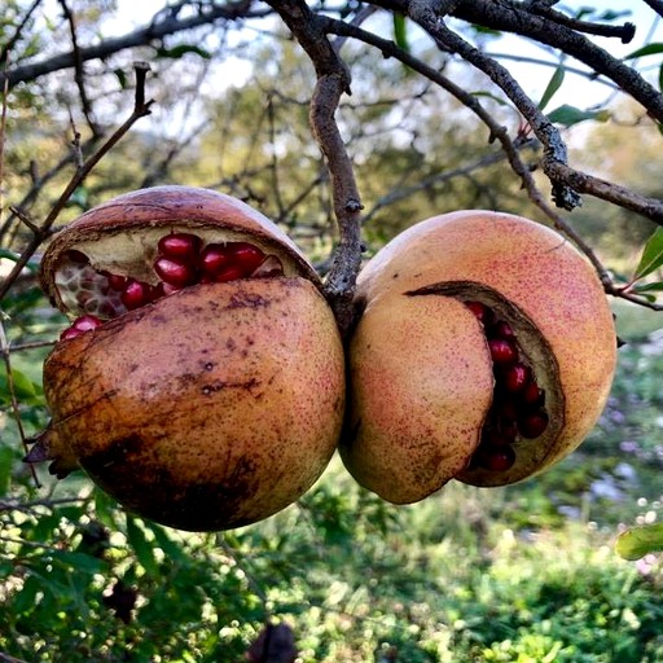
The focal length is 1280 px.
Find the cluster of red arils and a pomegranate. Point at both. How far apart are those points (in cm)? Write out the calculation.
Cluster of red arils: at (176, 273), depth ≈ 33.8 cm
Pomegranate: at (189, 360), depth ≈ 30.8 cm
Difference across the image ≈ 2.3 cm
Depth difference = 33.8 - 30.8 = 3.0 cm
Straight-line distance = √(difference across the image² + depth difference²) = √(2.3² + 3.0²) = 3.8 cm
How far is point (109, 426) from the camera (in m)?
0.31
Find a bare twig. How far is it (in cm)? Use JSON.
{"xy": [516, 158], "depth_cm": 41.0}
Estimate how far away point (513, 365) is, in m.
0.36
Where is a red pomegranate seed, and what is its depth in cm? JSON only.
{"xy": [180, 246], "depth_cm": 33.8}
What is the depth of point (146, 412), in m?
0.31
